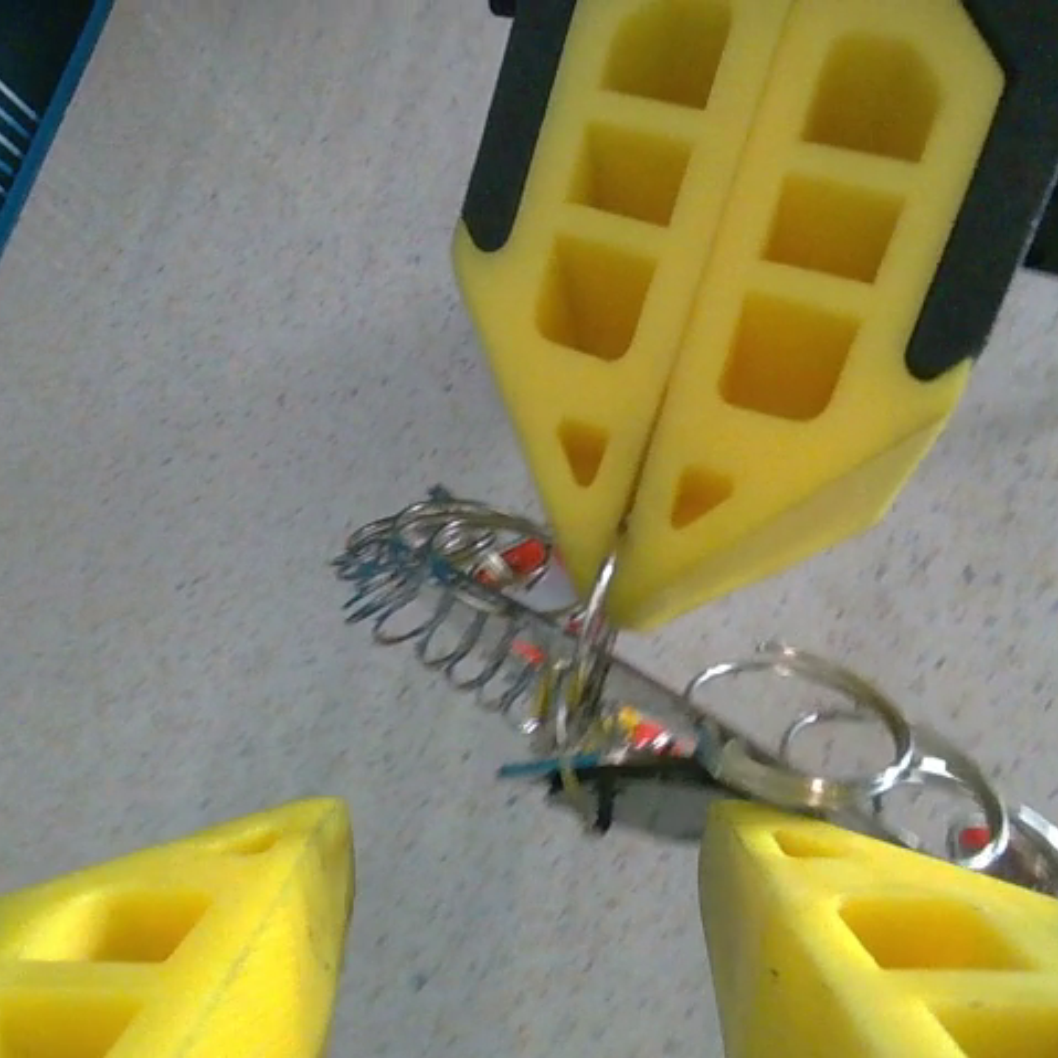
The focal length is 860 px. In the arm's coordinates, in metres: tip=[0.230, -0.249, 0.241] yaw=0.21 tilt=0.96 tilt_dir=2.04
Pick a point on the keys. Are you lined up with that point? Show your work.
Keys: at (628, 743)
Spot straight below the gripper: (764, 906)
Gap right in the image ≈ 0.011 m, ignoring height (the point only appears left of the landing spot because of the viewpoint)
Gap up in the image ≈ 0.010 m
Image right, in the arm's axes = (cos(yaw), sin(yaw)) = (cos(0.21), sin(0.21)) = (0.978, 0.208)
Image up, in the arm's axes = (-sin(yaw), cos(yaw)) = (-0.208, 0.978)
Move = gap right × image right + gap up × image up = 0.011 × (0.978, 0.208) + 0.010 × (-0.208, 0.978) = (0.009, 0.012) m
New position = tip + move = (0.230, -0.249) + (0.009, 0.012) = (0.239, -0.237) m
Distance to move = √(0.009² + 0.012²) = 0.015 m
Lined up (within 0.02 m)? 0.015 < 0.02, so yes
